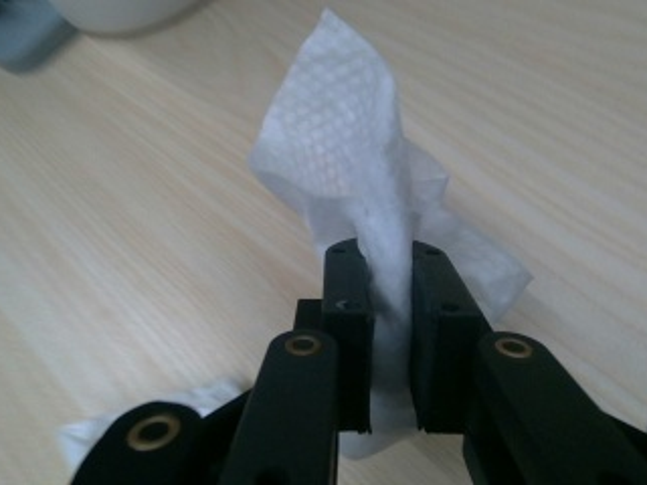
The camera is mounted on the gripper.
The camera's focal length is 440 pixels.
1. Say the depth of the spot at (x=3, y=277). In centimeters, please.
17.1 cm.
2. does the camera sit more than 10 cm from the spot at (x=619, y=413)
Yes.
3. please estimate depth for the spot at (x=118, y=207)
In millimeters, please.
178 mm.
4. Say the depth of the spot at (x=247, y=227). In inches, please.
6.6 in.
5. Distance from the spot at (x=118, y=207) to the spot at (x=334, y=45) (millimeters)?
106 mm.
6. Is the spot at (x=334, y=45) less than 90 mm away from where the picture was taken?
No.
